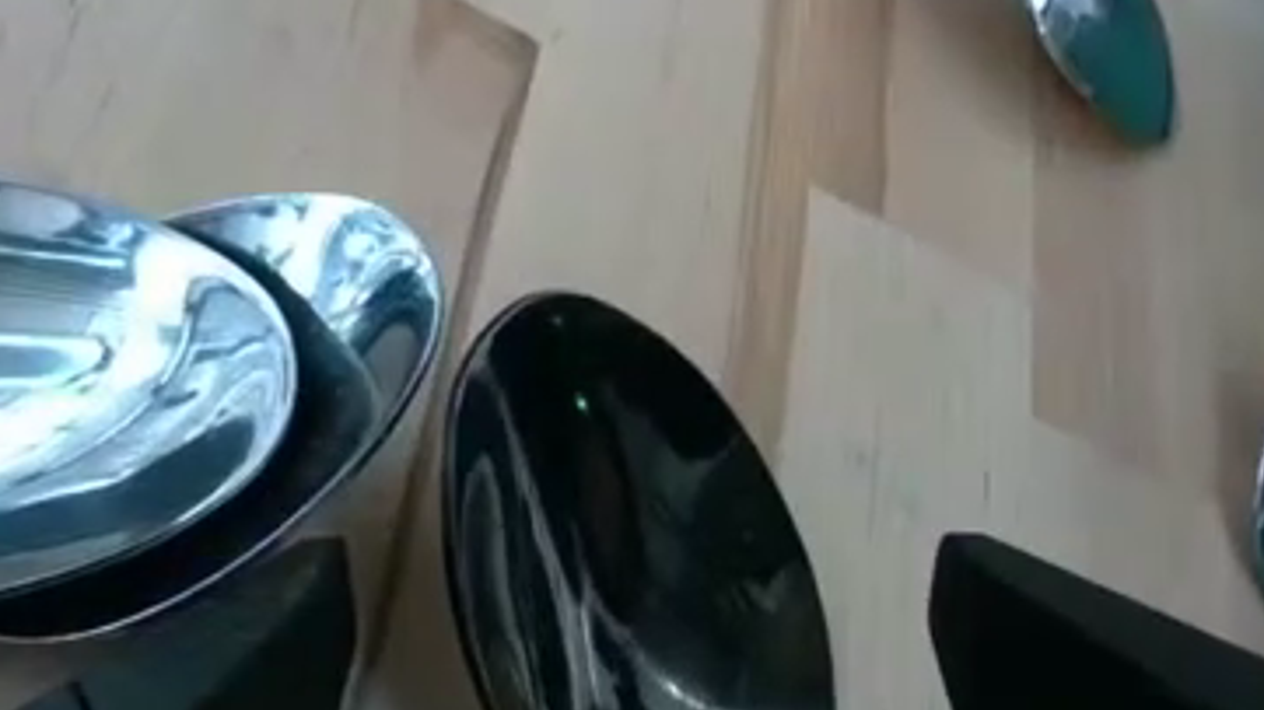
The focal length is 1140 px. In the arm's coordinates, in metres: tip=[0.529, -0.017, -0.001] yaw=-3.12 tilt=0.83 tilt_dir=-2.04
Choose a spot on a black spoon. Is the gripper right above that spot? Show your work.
Black spoon: pixel (635, 585)
Where the gripper would land: (625, 588)
Error right in the image ≈ 0.001 m
Error up in the image ≈ 0.000 m
Image right, in the arm's axes = (cos(yaw), sin(yaw)) = (cos(-3.12), sin(-3.12)) = (-1.000, -0.022)
Image up, in the arm's axes = (-sin(yaw), cos(yaw)) = (0.022, -1.000)
Move = error right × image right + error up × image up = 0.001 × (-1.000, -0.022) + 0.000 × (0.022, -1.000) = (-0.001, 0.000) m
Target = tip + move = (0.529, -0.017) + (-0.001, 0.000) = (0.528, -0.017) m
Distance to move = √((-0.001)² + 0.000²) = 0.001 m
Lined up (within 0.02 m)? 0.001 < 0.02, so yes
